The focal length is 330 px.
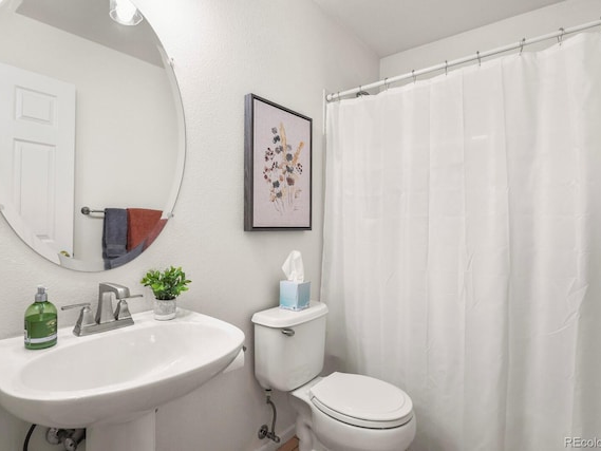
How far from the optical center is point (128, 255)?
3.71 ft

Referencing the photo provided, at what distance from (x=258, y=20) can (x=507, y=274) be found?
5.36 feet

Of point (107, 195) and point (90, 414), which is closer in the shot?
point (90, 414)

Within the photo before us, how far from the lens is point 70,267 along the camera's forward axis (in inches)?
39.2

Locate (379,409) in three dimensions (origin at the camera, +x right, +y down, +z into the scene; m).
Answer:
(0.32, 0.73, 1.34)

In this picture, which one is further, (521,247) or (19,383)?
(521,247)

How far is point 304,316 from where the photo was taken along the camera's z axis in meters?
1.55

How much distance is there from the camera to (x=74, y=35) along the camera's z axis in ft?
3.35

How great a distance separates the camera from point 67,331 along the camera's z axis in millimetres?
966

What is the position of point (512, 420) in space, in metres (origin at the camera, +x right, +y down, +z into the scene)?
(0.93, 0.86, 1.48)

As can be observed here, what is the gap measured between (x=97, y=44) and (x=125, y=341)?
95 cm

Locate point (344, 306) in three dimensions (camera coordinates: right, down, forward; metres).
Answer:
(0.26, 0.48, 1.96)

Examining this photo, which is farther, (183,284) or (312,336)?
(312,336)

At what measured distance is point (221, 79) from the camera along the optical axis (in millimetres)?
1432

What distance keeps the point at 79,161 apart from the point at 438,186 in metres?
1.50

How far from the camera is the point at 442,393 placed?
1.63m

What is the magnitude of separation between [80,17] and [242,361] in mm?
1196

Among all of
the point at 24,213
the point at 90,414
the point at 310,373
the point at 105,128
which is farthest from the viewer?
the point at 310,373

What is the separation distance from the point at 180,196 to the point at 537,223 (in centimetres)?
149

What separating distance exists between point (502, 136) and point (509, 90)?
21 cm

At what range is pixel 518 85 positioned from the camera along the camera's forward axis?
146 cm

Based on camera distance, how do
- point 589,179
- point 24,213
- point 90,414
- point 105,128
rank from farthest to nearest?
point 589,179 → point 105,128 → point 24,213 → point 90,414

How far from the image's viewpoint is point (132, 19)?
3.75ft
